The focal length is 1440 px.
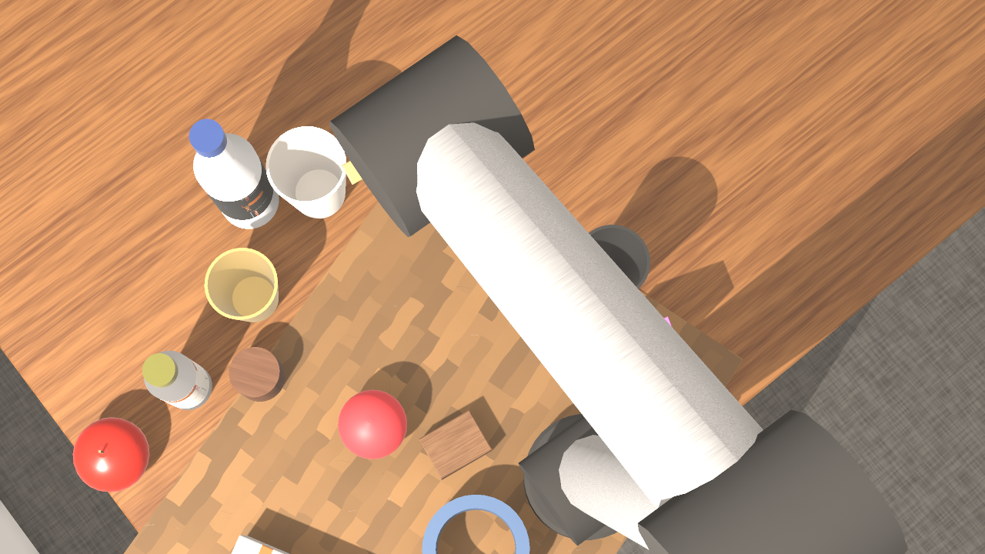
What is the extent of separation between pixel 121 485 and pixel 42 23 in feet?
1.634

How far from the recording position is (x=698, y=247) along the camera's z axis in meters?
1.468

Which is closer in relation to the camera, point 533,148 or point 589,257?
point 589,257

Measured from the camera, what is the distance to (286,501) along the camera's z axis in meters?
1.417

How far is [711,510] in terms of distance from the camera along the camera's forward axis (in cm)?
70.7

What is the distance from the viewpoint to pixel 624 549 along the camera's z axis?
2127 mm

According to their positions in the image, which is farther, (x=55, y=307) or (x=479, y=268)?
(x=55, y=307)

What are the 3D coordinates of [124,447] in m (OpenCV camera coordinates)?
(-0.349, 0.161, 1.367)

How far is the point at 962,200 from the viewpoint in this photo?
1.478 m

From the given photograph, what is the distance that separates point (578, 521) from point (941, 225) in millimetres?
505

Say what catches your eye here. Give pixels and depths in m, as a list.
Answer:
- block (455, 445): 1.403 m
- cylinder (257, 374): 1.401 m

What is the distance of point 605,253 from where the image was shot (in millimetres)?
839

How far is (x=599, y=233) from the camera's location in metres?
1.370

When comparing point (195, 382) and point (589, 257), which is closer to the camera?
point (589, 257)

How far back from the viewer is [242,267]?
1.427 metres

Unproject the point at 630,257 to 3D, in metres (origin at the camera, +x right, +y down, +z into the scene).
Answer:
(0.135, -0.019, 1.409)

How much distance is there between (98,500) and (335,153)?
0.962m

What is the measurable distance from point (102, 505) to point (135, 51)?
876 millimetres
